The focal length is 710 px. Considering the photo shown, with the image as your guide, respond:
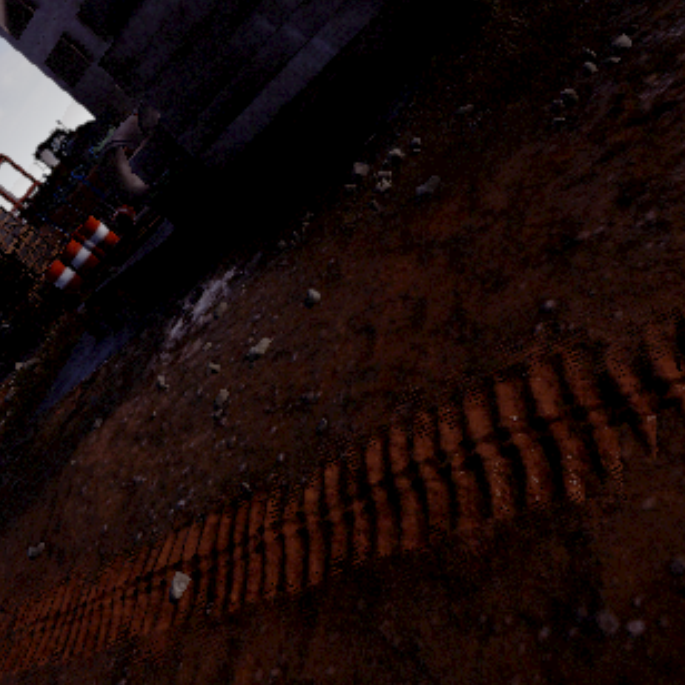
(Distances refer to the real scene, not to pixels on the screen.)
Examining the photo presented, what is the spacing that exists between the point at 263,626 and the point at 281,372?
2.06 m

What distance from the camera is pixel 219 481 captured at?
181 inches

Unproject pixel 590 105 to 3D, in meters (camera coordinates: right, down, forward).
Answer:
(1.39, -1.33, 4.15)

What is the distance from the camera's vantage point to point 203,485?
4.67 metres

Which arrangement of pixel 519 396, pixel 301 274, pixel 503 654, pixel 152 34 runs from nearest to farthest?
pixel 503 654, pixel 519 396, pixel 301 274, pixel 152 34

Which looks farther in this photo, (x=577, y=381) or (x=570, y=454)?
(x=577, y=381)

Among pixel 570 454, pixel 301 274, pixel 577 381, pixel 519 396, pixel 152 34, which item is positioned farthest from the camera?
pixel 152 34

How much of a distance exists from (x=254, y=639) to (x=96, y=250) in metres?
17.0

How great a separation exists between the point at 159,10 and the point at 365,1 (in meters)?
2.27

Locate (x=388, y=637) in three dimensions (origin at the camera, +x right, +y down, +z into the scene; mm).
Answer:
(167, 1119, 2670)

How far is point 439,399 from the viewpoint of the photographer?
319 centimetres

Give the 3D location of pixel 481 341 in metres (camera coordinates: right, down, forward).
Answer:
(0.67, 0.00, 3.49)

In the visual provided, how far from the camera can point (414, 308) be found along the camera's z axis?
14.0 ft

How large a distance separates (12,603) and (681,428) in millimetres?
5934

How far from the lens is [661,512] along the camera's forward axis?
2.09 meters

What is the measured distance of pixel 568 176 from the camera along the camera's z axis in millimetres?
3839

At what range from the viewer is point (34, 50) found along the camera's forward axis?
43148 mm

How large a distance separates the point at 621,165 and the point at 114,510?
14.0 ft

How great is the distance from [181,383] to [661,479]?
4798 mm

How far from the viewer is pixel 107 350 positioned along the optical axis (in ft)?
33.5

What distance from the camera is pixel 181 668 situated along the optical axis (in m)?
3.49

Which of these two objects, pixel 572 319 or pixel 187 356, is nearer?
pixel 572 319

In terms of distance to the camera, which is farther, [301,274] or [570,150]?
[301,274]
